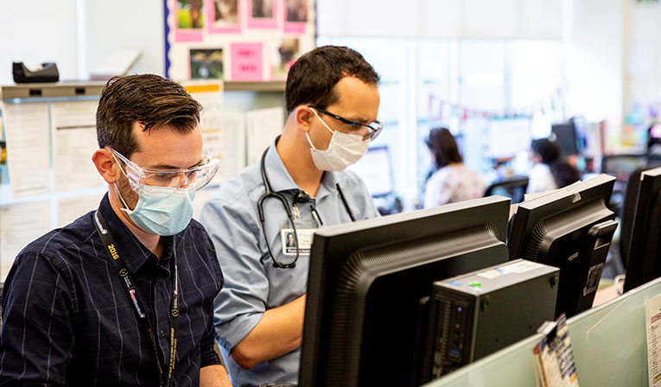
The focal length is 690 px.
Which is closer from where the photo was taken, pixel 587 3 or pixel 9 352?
pixel 9 352

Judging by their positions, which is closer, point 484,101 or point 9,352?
point 9,352

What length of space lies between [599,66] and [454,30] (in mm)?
2082

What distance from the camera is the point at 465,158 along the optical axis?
5512mm

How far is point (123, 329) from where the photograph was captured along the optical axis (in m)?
1.31

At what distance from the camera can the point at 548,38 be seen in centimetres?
584

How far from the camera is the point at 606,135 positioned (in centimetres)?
629

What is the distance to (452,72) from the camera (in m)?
5.36

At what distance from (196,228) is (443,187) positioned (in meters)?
2.95

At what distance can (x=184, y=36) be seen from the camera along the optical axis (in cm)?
326

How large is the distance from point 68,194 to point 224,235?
3.41ft

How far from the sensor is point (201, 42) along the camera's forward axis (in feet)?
10.9

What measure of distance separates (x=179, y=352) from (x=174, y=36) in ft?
6.94

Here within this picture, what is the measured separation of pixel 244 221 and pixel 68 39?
6.42ft

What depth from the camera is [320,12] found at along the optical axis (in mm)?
4539

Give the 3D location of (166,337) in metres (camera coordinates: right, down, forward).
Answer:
(-0.33, 0.29, 1.39)

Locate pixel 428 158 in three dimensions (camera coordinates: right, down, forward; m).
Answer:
(0.71, -0.26, 5.08)

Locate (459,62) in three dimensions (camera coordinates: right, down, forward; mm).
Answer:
(998, -1015, 5383)

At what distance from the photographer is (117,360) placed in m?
1.30

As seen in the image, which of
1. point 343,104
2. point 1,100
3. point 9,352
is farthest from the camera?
point 1,100

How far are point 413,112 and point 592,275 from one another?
12.4ft

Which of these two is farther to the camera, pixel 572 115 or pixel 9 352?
pixel 572 115

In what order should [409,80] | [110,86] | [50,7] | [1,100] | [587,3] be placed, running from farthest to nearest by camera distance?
[587,3], [409,80], [50,7], [1,100], [110,86]
